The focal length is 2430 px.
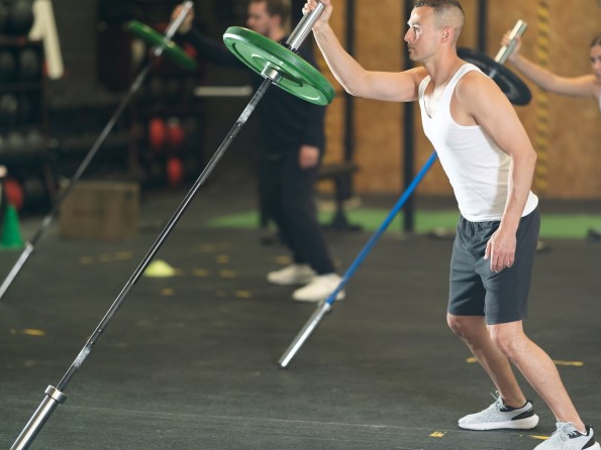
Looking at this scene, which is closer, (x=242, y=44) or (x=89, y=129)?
(x=242, y=44)

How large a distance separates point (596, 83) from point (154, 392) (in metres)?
2.79

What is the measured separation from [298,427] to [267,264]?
7.20 metres

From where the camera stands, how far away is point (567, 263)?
15.4 metres

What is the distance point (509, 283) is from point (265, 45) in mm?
1223

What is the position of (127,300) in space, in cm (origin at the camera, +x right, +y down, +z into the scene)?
(-93, 40, 1307)

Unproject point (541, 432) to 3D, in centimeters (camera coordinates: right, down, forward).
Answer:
(81, 69, 814)

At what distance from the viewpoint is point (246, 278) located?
14.5 meters

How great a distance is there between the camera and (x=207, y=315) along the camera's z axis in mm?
12386

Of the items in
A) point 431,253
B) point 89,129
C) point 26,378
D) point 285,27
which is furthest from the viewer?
point 89,129

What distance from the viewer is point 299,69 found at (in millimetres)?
6731

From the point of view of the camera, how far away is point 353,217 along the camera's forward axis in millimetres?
20507

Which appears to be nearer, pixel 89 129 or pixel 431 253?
pixel 431 253

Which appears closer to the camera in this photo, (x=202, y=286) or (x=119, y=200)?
(x=202, y=286)

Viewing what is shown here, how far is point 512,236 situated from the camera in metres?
7.13

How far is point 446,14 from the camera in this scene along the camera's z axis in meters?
7.34

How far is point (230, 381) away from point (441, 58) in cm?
262

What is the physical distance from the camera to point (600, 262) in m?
15.4

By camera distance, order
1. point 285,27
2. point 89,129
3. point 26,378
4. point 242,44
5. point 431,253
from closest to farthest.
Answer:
1. point 242,44
2. point 26,378
3. point 285,27
4. point 431,253
5. point 89,129

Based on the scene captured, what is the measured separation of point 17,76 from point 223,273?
502cm

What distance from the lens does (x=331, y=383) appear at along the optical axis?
9.54 meters

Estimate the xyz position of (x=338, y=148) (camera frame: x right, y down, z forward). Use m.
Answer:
(0.37, -0.73, 23.30)

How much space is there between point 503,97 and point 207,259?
29.0 feet
